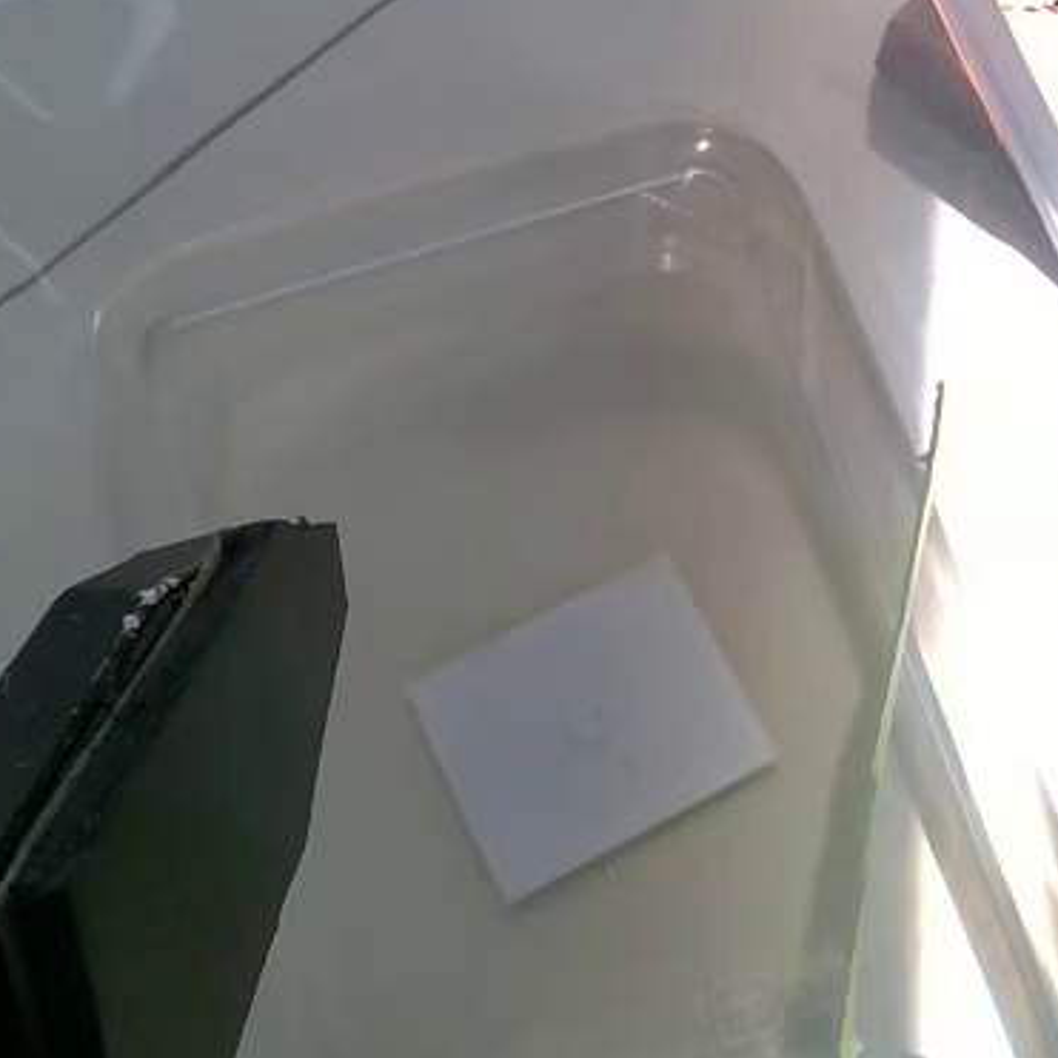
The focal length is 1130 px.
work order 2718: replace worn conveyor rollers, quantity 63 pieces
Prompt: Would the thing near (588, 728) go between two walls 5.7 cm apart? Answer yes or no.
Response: Yes.

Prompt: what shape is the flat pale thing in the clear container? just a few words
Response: flat and roughly square

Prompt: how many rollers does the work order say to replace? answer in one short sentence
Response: the work order says to replace 63 rollers.

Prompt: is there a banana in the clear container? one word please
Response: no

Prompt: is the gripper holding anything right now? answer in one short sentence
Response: no, the gripper doesn't appear to be holding anything.

